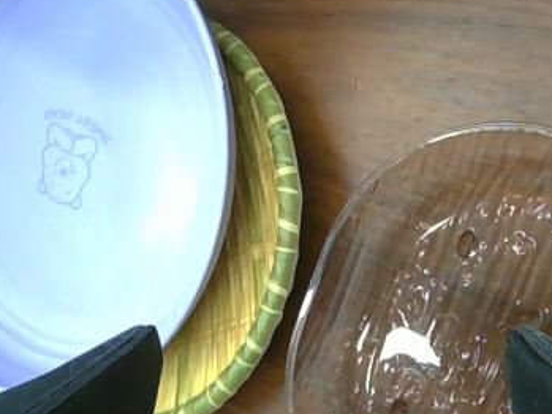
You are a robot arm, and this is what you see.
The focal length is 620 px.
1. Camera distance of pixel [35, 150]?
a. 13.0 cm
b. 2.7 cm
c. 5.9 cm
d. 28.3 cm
d
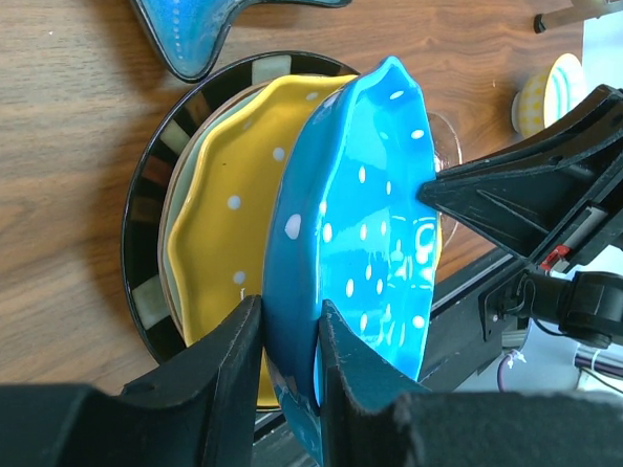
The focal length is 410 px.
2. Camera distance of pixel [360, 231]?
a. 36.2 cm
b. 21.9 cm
b
